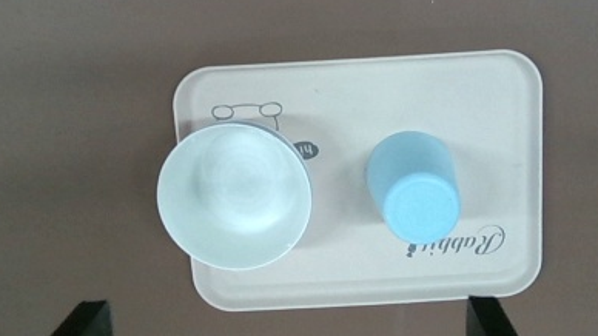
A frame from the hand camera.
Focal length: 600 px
depth at the light blue cup (millimetres):
429
the light blue cup width (millimetres):
63
depth of the tray (millimetres):
501
line length the light blue cup at (412, 185) to the tray at (473, 99) (millimetres):
112
